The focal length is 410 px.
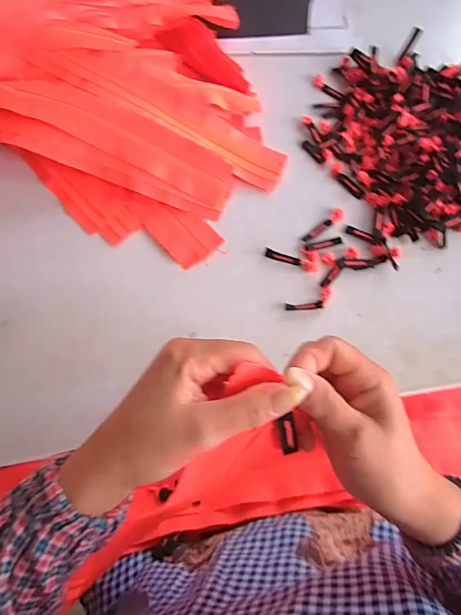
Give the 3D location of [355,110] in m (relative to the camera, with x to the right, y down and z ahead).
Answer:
(0.175, -0.277, 0.540)

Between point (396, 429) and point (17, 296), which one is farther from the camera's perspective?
point (17, 296)

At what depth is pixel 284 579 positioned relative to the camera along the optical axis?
35.5cm

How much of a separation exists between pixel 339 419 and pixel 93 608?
1.214 ft

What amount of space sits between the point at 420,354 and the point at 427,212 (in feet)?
0.585

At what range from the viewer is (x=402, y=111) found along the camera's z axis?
518 millimetres

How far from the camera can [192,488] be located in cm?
46.9

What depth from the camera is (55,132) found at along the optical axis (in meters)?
0.503

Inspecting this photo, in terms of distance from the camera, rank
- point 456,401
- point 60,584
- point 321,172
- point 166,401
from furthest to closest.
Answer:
point 321,172, point 456,401, point 60,584, point 166,401

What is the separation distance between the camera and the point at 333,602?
11.48 inches

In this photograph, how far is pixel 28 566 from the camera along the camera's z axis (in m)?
0.262

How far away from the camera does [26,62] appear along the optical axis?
0.523 meters

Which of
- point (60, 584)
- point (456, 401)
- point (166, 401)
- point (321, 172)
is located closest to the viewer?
point (166, 401)

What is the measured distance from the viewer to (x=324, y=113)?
554 mm

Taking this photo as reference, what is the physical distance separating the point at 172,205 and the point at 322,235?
197 mm

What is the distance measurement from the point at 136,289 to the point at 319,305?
22.6 cm

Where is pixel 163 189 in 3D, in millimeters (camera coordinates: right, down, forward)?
(-85, -156, 523)

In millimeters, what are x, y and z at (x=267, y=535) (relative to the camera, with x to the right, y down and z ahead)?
(38, 217, 413)

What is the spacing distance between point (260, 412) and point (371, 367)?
0.263ft

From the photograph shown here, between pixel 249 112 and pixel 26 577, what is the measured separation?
0.549 meters

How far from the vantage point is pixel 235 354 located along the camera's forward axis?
0.254 meters

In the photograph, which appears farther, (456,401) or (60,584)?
(456,401)

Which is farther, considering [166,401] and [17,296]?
[17,296]
